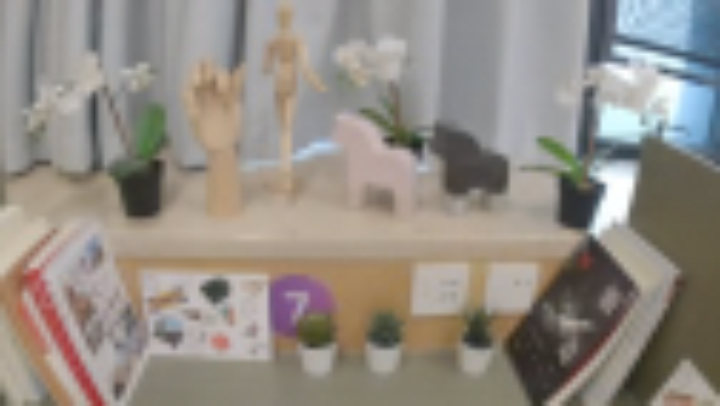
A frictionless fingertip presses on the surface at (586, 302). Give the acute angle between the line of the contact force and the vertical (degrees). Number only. 63
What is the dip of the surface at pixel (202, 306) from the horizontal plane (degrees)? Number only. 81
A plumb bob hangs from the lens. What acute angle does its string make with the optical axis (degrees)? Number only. 69
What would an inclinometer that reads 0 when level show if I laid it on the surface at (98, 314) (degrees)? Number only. 77
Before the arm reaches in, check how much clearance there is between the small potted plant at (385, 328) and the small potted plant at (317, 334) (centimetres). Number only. 5.0
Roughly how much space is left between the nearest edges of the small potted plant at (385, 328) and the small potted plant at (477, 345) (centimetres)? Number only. 9.1
